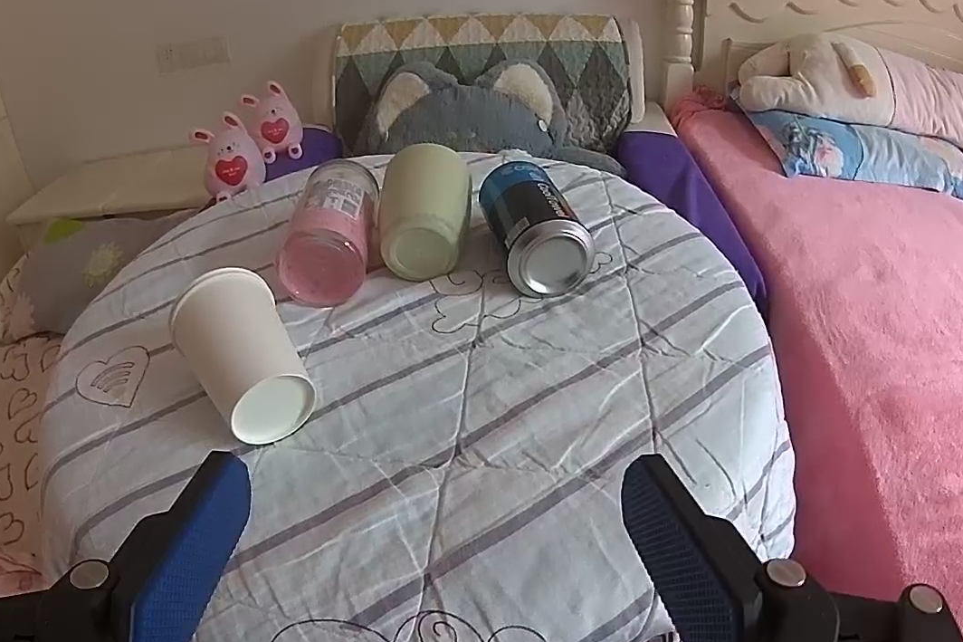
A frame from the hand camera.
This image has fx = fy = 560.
Determine the physical width of the pink jar near (331, 234). [millimetres]

63 mm

In this picture, how far from the camera is the plush toy near (888, 90) in millimetres?

863 mm

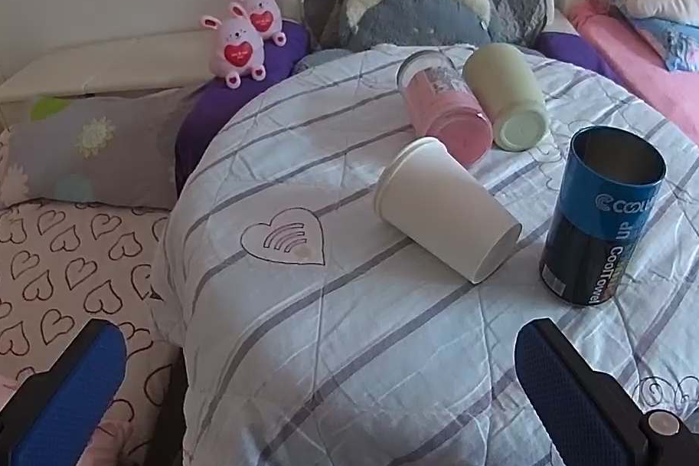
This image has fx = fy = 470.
Determine the physical width of the pink cup near (443, 109). [millimetres]

64 mm

In this picture, how far from the camera is the grey cat cushion near (416, 13) in millimetres?

1055 mm

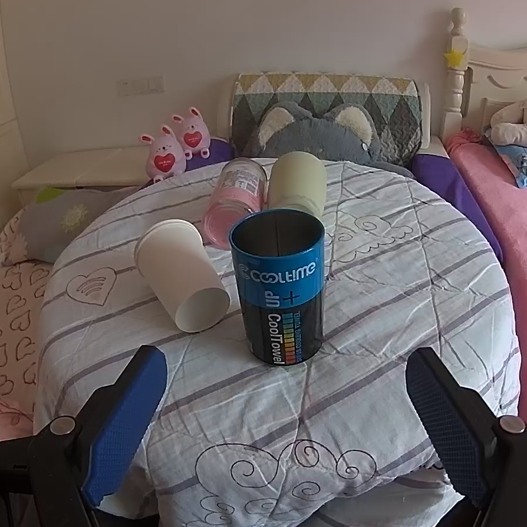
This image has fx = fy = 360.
Determine the physical width of the blue tin near (280, 287). [millimetres]

60 mm

In this picture, how far from the camera is the blue tin near (280, 287) in millimetres?

238 mm

